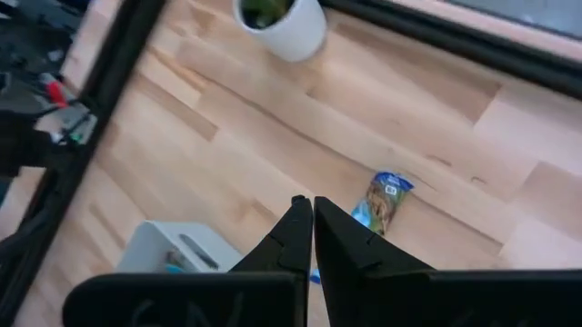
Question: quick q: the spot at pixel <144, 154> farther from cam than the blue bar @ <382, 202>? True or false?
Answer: True.

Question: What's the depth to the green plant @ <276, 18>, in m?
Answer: About 0.281 m.

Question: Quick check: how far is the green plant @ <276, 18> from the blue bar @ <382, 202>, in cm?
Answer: About 19.8 cm.

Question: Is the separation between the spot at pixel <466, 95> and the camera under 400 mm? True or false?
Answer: True.

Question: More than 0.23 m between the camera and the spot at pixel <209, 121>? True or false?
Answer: True.

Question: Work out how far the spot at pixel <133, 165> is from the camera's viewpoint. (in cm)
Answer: About 44.5 cm.

